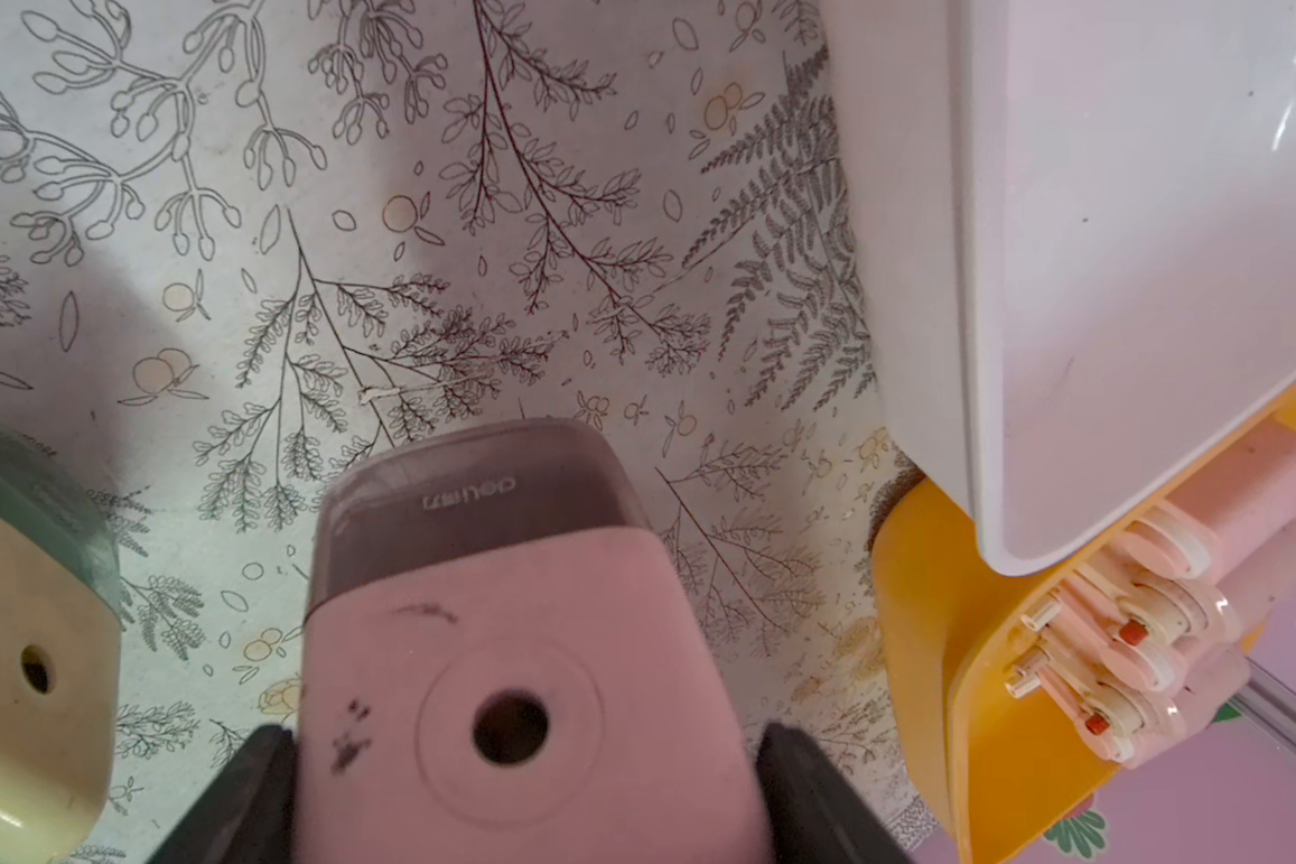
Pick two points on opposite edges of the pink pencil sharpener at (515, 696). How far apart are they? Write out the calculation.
True size ≈ 5.4 cm
Edge pixels: (301, 696), (728, 696)
Size in pixels = 728 − 301 = 427 px
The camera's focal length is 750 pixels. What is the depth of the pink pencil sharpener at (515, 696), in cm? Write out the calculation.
Distance = focal length × true size / size in pixels = 750 × 5.4 / 427 = 9.5 cm
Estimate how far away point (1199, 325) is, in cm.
31.0
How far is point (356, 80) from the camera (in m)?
0.170
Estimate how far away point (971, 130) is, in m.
0.155
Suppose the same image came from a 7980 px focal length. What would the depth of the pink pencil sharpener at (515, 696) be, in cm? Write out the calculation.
Distance = focal length × true size / size in pixels = 7980 × 5.4 / 427 = 100.9 cm
